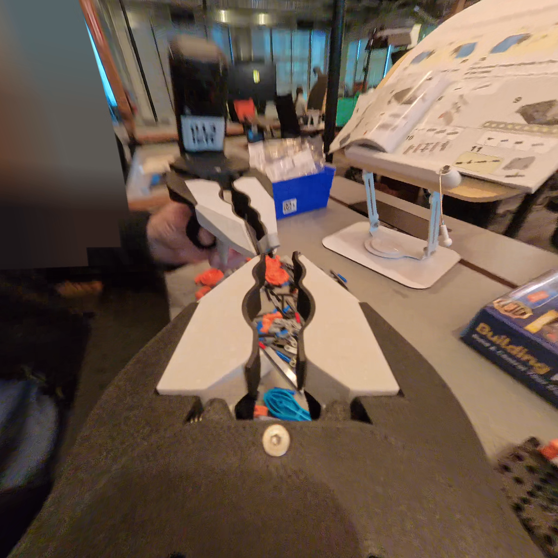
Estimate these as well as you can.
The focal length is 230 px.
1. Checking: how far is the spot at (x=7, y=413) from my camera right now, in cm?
20.6
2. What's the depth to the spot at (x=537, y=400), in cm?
23.6
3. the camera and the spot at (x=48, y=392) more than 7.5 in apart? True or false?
True
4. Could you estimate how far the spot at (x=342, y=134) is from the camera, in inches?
18.6
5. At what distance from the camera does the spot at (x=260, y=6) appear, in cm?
477.1
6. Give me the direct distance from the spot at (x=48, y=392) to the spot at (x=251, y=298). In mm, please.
291
